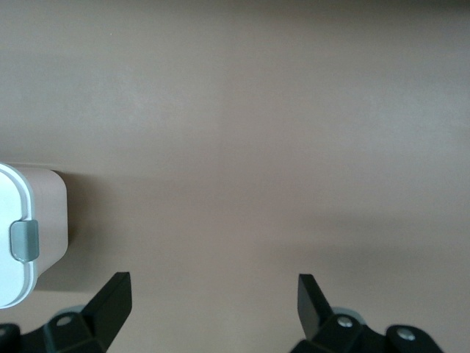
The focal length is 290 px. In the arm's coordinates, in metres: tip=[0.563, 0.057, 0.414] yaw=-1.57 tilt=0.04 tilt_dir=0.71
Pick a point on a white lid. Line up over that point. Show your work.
White lid: at (18, 272)
Where the gripper would land: (235, 189)
Offset right in the picture ≈ -0.326 m
Offset up in the picture ≈ -0.101 m
Picture right, in the arm's axes = (cos(yaw), sin(yaw)) = (cos(-1.57), sin(-1.57)) = (0.001, -1.000)
Picture up, in the arm's axes = (-sin(yaw), cos(yaw)) = (1.000, 0.001)
Move = offset right × picture right + offset up × picture up = -0.326 × (0.001, -1.000) + (-0.101) × (1.000, 0.001) = (-0.101, 0.326) m
Goal = tip + move = (0.563, 0.057) + (-0.101, 0.326) = (0.462, 0.383) m
Distance to move = √((-0.101)² + 0.326²) = 0.341 m
Lined up before moving (within 0.02 m)? 0.341 ≥ 0.02, so no
